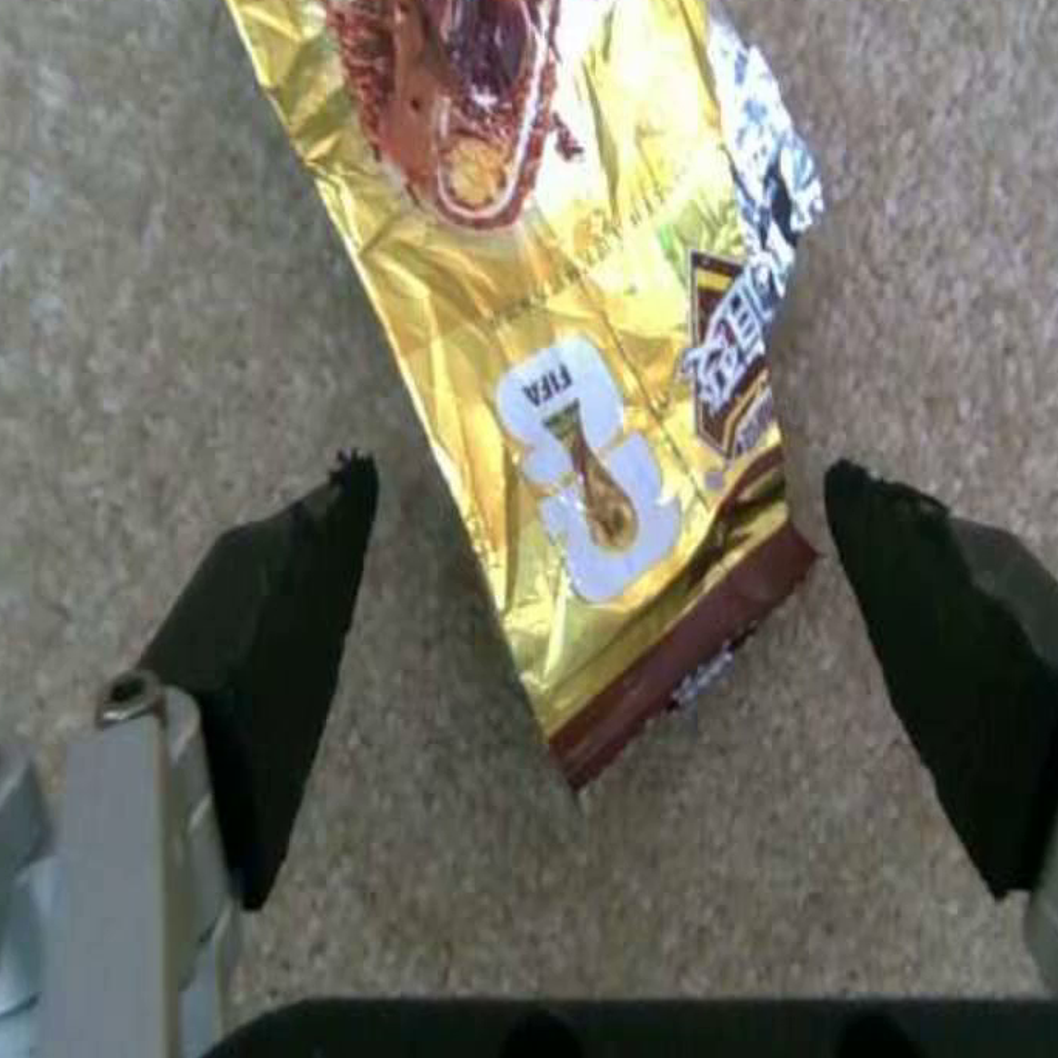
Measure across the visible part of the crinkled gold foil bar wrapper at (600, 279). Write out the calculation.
Real span ≈ 7.0 cm
Edges: (398, 367), (820, 184)
Apparent span = sqrt((820 - 398)^2 + (367 - 184)^2) = 460 px
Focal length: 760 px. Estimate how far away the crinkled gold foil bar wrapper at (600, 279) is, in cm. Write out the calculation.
Distance from the camera = focal length * real span / apparent span = 760 * 7.0 / 460 = 11.6 cm
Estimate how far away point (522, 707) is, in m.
0.13
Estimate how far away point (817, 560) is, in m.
0.14
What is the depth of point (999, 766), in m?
0.09
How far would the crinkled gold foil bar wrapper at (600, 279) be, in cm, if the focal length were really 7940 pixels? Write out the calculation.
Distance from the camera = focal length * real span / apparent span = 7940 * 7.0 / 460 = 120.8 cm
